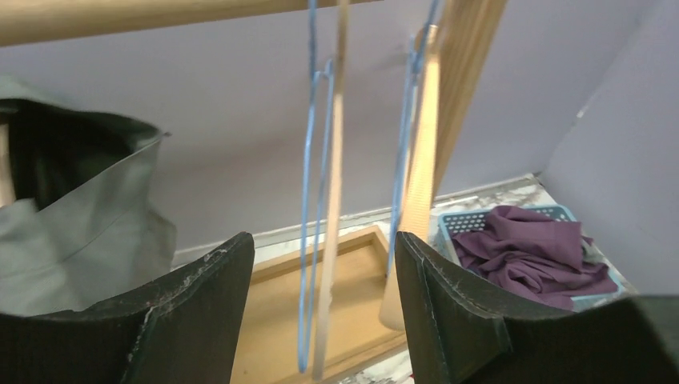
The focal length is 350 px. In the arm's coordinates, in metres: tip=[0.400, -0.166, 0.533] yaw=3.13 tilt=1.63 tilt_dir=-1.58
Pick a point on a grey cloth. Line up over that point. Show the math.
Grey cloth: pixel (88, 247)
Spot straight below the gripper: (321, 323)
Offset right in the picture ≈ -0.184 m
Offset up in the picture ≈ 0.066 m
Picture right, in the arm's axes = (cos(yaw), sin(yaw)) = (cos(3.13), sin(3.13)) = (-1.000, 0.012)
Picture up, in the arm's axes = (-sin(yaw), cos(yaw)) = (-0.012, -1.000)
Move = offset right × picture right + offset up × picture up = -0.184 × (-1.000, 0.012) + 0.066 × (-0.012, -1.000) = (0.183, -0.068) m
New position = tip + move = (0.400, -0.166) + (0.183, -0.068) = (0.583, -0.234) m
Distance to move = √(0.183² + (-0.068)²) = 0.195 m
Lined up already (within 0.02 m)? 0.195 ≥ 0.02, so no
